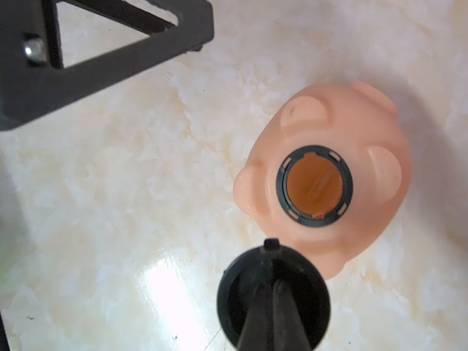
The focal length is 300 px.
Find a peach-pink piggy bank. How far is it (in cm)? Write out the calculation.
Location: (324, 178)
Edge pixels: (269, 123), (393, 215)
Size in the image = sqrt((393 - 269)**2 + (215 - 123)**2) = 154 px
True size ~ 8.8 cm
Distance = focal length * true size / size in the image = 300 * 8.8 / 154 = 17.1 cm
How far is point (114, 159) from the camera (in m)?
0.292
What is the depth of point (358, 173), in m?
0.167
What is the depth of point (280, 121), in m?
0.177
